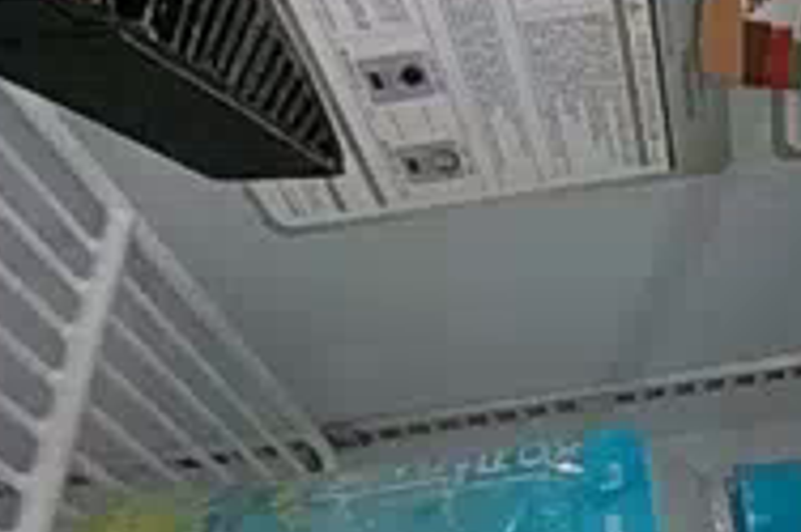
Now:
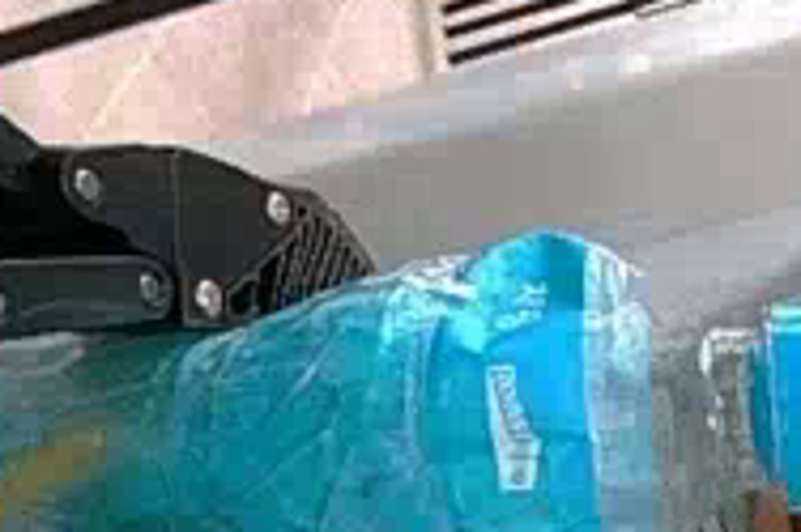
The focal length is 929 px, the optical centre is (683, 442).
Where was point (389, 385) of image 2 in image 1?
moved
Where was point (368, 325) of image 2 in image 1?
moved
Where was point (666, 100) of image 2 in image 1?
out of view
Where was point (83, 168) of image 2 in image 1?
moved
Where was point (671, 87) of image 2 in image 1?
out of view
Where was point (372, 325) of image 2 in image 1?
moved
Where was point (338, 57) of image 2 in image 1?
out of view
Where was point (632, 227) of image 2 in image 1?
out of view
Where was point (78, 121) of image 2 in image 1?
out of view
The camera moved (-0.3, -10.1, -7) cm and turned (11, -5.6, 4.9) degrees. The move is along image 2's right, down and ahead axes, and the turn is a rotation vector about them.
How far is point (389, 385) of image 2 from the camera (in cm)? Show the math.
Same point in image 1: it moved, so can't triangulate
Estimated depth: about 11.8 cm
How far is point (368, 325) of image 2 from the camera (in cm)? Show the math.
Same point in image 1: it moved, so can't triangulate
Estimated depth: about 12.1 cm
